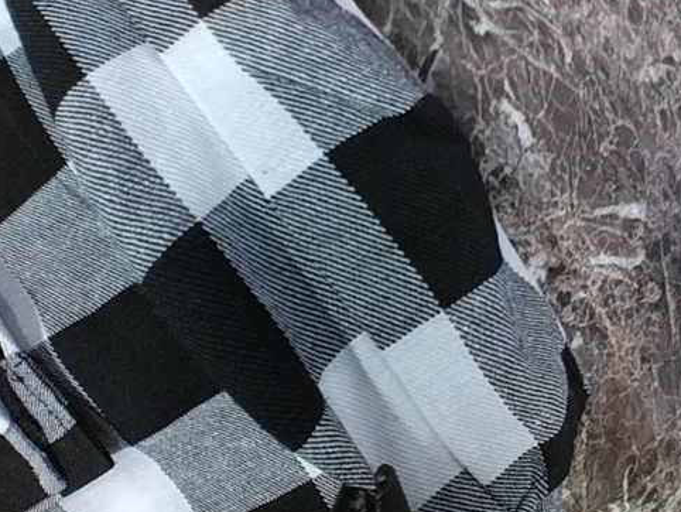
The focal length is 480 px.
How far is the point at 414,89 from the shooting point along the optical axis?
3.93 inches

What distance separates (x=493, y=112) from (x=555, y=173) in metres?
0.027

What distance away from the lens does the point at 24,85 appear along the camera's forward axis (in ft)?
0.359

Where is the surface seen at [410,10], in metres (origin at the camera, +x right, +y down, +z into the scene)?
(0.019, -0.070, 0.125)

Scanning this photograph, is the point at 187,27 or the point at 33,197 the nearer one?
the point at 187,27

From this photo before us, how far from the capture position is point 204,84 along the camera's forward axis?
95 millimetres

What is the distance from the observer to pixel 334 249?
97 millimetres

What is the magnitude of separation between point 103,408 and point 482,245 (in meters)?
0.110

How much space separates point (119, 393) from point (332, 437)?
65 mm

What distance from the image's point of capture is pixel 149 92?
94 millimetres

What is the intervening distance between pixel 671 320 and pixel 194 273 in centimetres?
16.3

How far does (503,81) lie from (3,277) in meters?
0.159

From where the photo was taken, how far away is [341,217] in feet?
0.314

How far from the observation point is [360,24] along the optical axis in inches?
4.05

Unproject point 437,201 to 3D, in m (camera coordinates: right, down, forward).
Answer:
(0.019, -0.011, 0.096)

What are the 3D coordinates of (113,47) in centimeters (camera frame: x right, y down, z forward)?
(-5.0, -4.5, 9.2)

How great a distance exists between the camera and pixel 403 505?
7.6 centimetres

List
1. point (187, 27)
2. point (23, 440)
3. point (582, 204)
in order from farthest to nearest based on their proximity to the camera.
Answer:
point (582, 204), point (23, 440), point (187, 27)

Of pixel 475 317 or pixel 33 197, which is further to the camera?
pixel 33 197

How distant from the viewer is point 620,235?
0.467 feet

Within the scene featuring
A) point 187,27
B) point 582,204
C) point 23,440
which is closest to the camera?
point 187,27

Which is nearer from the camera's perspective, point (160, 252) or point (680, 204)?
point (160, 252)
